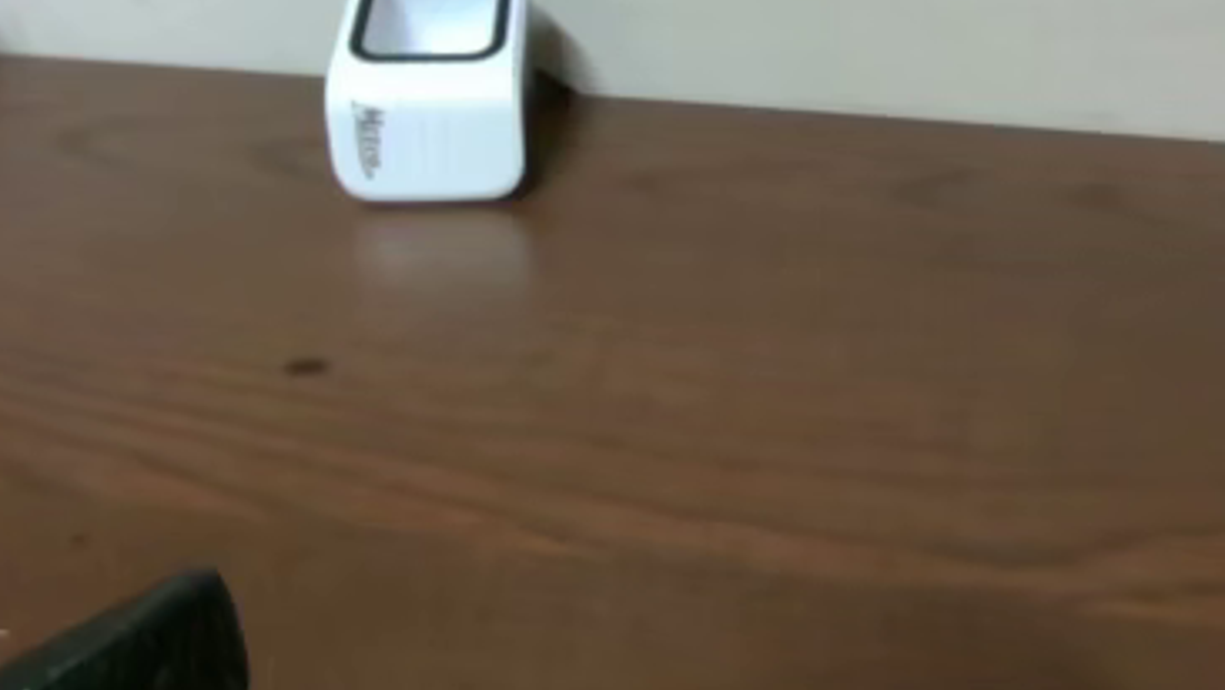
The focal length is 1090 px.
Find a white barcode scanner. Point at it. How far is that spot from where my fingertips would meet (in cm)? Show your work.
Where the fingertips would meet: at (767, 662), depth ≈ 9.5 cm
White barcode scanner: at (426, 72), depth ≈ 48.0 cm
Forward = object depth − fingertip depth = 48.0 − 9.5 = 38.5 cm
Right of the fingertips ≈ -15.2 cm
Down from the fingertips ≈ -12.0 cm
Straight-line distance = √(forward² + right² + down²) = √(38.5² + (-15.2)² + (-12.0)²) = 43.1 cm
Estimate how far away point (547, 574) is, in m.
0.315
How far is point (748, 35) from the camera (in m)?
0.594
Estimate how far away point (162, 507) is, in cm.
33.5
